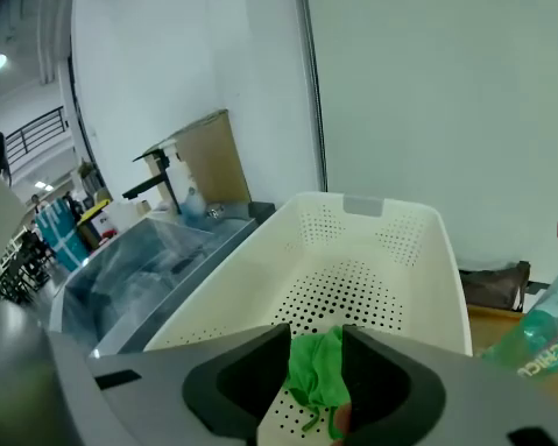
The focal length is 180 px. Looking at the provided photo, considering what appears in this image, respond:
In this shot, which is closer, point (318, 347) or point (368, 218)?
point (318, 347)

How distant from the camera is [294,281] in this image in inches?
13.00

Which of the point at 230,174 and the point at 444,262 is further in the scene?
the point at 230,174

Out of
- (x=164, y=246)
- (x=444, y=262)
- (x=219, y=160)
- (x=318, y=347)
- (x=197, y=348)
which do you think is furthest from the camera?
(x=219, y=160)

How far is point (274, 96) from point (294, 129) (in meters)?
0.10

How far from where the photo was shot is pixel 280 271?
0.31 meters

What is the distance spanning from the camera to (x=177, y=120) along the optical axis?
485mm

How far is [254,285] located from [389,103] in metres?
0.49

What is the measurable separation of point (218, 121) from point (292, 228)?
0.28 metres

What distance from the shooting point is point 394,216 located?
0.26 meters

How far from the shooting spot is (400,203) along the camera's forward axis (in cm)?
25.0

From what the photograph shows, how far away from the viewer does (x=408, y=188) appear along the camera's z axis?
1.310ft

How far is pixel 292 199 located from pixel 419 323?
0.29 meters

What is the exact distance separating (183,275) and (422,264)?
371mm

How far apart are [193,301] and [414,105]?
552 mm

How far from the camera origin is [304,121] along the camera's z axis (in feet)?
1.40

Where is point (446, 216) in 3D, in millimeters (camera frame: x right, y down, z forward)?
(473, -30, 363)

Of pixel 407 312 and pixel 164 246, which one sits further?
pixel 164 246

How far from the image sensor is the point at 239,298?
0.754 ft

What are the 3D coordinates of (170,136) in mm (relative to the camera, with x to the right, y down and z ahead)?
(-351, -273, 512)

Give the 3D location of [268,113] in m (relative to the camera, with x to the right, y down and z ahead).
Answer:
(-0.026, -0.211, 0.318)

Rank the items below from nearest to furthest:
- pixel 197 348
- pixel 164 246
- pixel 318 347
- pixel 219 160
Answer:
1. pixel 197 348
2. pixel 318 347
3. pixel 164 246
4. pixel 219 160

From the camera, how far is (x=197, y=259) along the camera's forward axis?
261 millimetres
